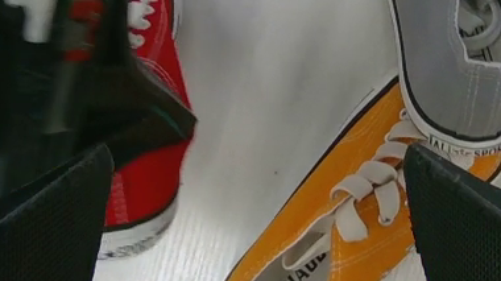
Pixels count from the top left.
Query: If this photo were printed on clear film and viewed from the back, would the orange shoe at (x=340, y=232) be on the left or right of the red shoe at (x=145, y=187)?
Result: left
Query: If the orange shoe at (x=340, y=232) and the red shoe at (x=145, y=187) traded places, would the red shoe at (x=145, y=187) then be on the right or left of the orange shoe at (x=340, y=232) in the photo?
Result: right
